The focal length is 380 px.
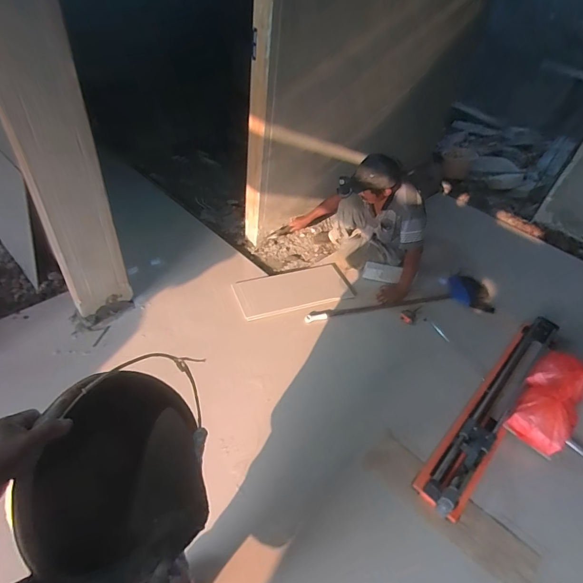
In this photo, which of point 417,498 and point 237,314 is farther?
point 237,314

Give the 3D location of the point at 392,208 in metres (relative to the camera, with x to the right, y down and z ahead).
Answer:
(0.485, -0.396, 1.814)

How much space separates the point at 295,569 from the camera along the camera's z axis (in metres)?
1.145

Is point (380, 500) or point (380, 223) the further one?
point (380, 223)

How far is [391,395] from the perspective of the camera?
1648mm

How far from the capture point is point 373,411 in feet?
5.195

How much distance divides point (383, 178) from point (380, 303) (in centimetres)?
63.3

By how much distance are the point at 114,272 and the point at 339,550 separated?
1428 millimetres

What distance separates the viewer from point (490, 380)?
1.709 metres

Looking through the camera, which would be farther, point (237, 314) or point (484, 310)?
point (484, 310)

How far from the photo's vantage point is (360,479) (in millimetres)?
1369

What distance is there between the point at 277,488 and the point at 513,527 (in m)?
0.815

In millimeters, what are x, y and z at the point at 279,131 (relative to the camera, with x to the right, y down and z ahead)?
(-58, -771, 1817)

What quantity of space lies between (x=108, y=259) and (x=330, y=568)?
1485mm

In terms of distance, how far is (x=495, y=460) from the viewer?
1425mm

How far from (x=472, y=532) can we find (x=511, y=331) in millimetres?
1046

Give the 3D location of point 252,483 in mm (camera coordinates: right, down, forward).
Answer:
(-135, 670, 1321)

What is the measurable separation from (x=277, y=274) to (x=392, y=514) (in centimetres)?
124.5

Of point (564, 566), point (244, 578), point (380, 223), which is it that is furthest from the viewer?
point (380, 223)

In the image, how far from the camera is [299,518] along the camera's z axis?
1263 millimetres

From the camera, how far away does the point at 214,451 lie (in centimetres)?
132.2

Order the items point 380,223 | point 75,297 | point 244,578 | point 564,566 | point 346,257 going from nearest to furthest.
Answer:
point 244,578, point 564,566, point 75,297, point 380,223, point 346,257

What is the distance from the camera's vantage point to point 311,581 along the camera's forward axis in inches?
44.42
